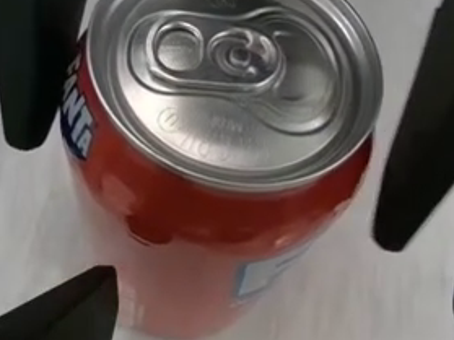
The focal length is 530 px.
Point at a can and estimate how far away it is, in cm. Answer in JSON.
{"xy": [220, 106], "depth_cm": 8.7}
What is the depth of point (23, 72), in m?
0.09
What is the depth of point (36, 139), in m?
0.10
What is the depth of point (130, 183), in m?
0.09
